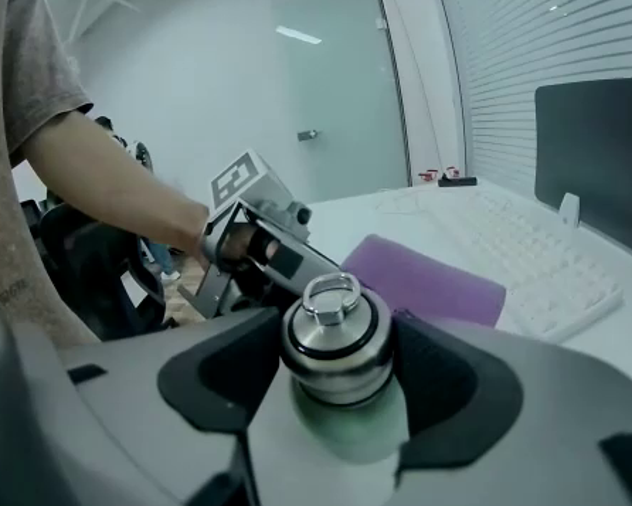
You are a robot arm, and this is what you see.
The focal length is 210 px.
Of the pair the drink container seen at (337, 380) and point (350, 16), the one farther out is point (350, 16).
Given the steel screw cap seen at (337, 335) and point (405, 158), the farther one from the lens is point (405, 158).
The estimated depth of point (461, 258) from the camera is 29.2 centimetres.
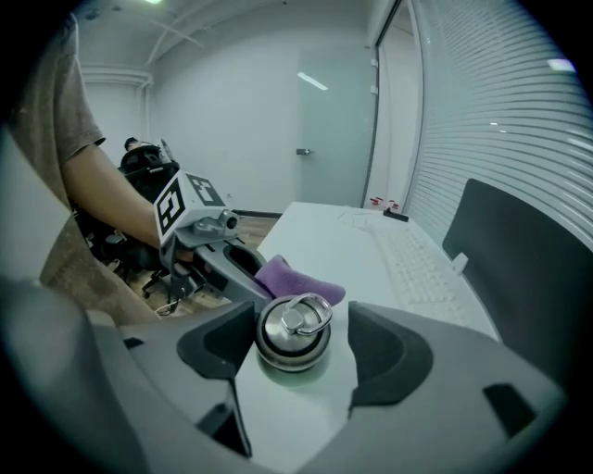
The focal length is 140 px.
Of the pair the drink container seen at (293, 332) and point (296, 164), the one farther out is point (296, 164).
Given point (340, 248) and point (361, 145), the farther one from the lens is point (361, 145).
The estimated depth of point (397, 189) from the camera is 155.7 centimetres.
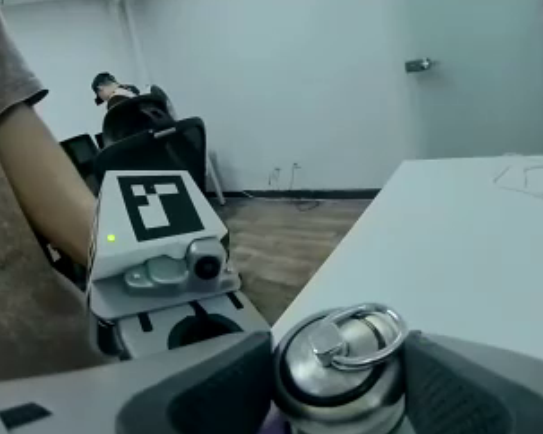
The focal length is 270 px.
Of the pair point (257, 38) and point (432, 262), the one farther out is point (257, 38).
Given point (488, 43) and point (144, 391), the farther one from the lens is point (488, 43).
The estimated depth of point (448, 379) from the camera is 6.6 centimetres.
